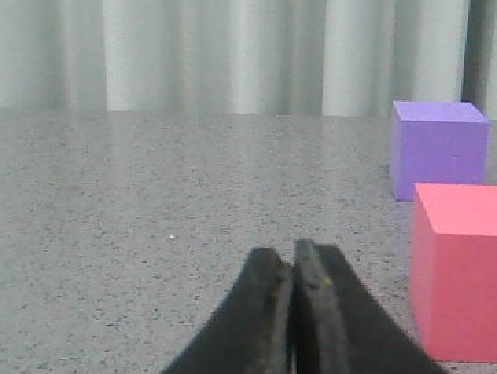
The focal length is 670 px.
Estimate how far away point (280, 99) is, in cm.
74.0
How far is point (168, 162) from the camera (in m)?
0.56
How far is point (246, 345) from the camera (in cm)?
8.4
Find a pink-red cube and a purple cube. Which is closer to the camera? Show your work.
Pink-red cube: pixel (496, 250), depth ≈ 28.0 cm
Purple cube: pixel (441, 136), depth ≈ 46.8 cm
Depths: 28.0 < 46.8
Answer: pink-red cube
